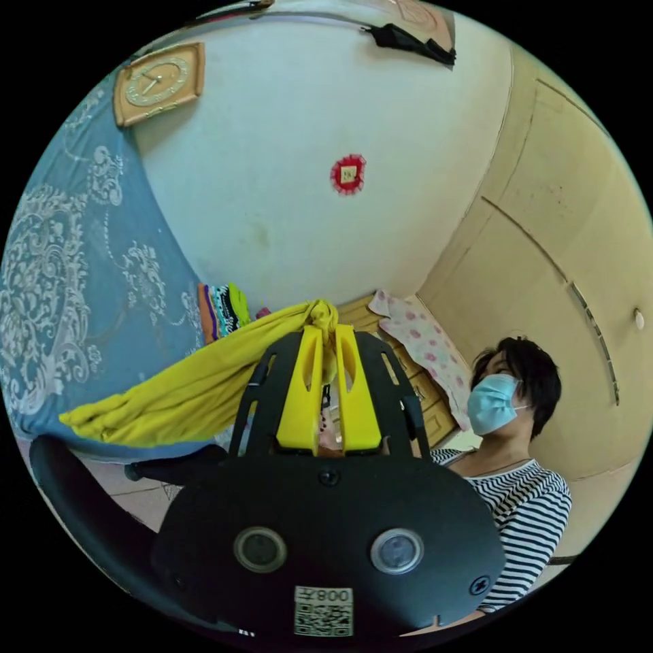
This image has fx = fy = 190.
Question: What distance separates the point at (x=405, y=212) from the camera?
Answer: 214 cm.

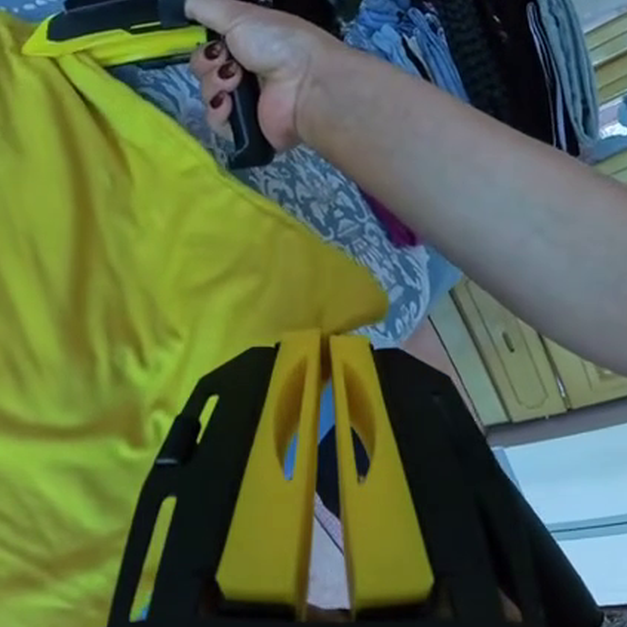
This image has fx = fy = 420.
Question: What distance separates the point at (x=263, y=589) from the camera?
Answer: 6 cm.

